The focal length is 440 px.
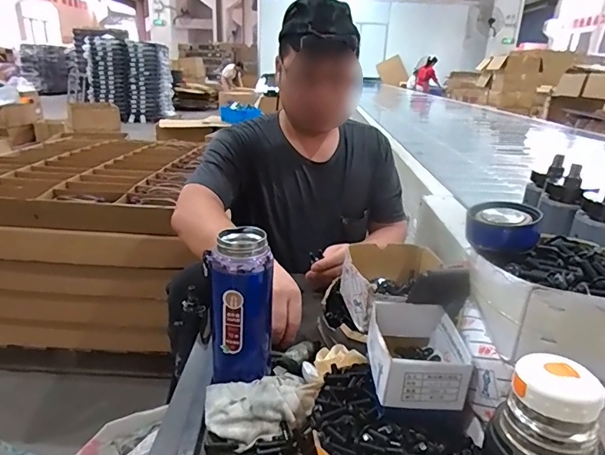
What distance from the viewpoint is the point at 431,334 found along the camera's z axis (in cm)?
54.2

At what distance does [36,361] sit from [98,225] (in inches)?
22.37

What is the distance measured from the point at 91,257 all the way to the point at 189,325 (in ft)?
2.48

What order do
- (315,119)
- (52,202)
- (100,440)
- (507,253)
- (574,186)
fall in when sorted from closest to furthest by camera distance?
(507,253), (574,186), (100,440), (315,119), (52,202)

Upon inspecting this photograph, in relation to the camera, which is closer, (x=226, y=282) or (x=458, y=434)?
(x=458, y=434)

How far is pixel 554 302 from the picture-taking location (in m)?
0.37

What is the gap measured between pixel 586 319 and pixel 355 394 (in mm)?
239

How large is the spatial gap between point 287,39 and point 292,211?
15.13 inches

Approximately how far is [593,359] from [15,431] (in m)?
1.69

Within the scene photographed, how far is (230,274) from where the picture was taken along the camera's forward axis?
533 millimetres

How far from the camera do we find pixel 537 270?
1.314ft

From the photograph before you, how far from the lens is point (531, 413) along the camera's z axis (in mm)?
303

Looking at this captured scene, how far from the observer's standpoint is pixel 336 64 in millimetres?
898

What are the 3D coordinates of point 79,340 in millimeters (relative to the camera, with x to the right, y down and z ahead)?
(-752, 379, 1478)

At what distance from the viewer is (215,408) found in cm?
53.1

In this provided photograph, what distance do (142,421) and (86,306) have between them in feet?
2.58

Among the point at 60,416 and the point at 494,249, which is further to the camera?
the point at 60,416

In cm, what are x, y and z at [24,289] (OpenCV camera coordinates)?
(-90.1, 20.1, 142.3)

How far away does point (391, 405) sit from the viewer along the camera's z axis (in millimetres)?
443

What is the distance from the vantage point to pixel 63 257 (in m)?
1.40

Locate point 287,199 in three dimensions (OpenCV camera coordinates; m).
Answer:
(-0.036, -0.067, 1.046)

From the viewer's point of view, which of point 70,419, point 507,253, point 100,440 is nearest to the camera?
point 507,253

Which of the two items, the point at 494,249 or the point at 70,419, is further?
the point at 70,419
